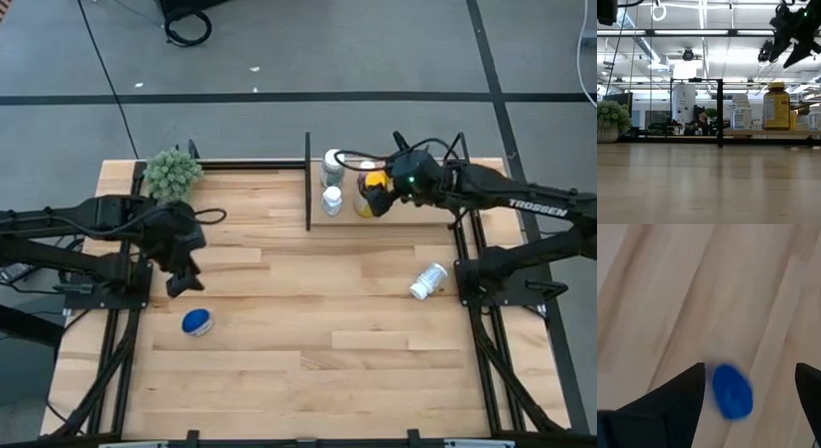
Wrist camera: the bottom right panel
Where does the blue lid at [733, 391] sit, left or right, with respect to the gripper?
left

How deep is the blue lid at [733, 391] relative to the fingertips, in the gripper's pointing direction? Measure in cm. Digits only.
8.2

